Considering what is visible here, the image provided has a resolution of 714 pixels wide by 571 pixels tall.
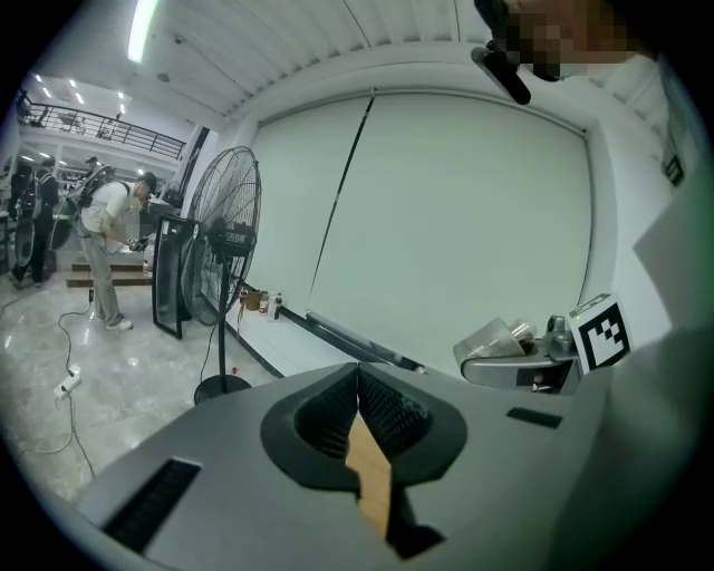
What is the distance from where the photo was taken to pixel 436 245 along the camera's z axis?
906mm

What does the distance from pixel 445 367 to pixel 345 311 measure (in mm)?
738

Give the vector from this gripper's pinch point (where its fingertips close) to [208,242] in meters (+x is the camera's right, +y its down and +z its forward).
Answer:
(-0.622, -0.227, 0.442)

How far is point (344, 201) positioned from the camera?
114.7 centimetres

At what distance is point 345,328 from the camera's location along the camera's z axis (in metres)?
1.153

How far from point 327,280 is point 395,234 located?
56.9cm

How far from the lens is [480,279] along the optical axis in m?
0.812

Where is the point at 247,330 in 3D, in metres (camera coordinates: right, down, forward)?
(-0.996, 0.421, 1.344)

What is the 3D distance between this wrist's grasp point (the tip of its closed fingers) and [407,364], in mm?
1102

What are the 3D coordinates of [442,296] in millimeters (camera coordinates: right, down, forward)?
(486, 67, 899)

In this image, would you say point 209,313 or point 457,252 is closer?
point 457,252

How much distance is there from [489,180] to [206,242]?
1492 millimetres

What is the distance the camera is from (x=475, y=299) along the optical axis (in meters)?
0.824

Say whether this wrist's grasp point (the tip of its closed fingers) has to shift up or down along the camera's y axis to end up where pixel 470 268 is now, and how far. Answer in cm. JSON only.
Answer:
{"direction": "up", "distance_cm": 14.4}

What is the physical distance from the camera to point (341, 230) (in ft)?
3.790

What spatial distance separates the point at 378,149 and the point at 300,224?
838mm

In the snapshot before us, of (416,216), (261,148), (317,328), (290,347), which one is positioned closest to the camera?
(416,216)

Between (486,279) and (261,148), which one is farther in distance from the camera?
(261,148)

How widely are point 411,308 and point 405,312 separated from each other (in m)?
0.044

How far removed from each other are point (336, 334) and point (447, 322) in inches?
35.98

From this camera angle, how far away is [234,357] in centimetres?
125.3

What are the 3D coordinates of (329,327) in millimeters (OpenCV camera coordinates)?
(-250, 393, 1502)

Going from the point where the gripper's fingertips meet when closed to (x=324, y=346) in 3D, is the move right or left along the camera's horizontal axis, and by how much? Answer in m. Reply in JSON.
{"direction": "left", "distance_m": 0.270}

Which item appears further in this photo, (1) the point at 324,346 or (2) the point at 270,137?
(2) the point at 270,137

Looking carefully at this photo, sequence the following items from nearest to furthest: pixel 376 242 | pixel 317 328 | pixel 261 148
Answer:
pixel 376 242
pixel 317 328
pixel 261 148

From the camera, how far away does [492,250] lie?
0.780 metres

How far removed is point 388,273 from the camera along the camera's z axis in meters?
1.026
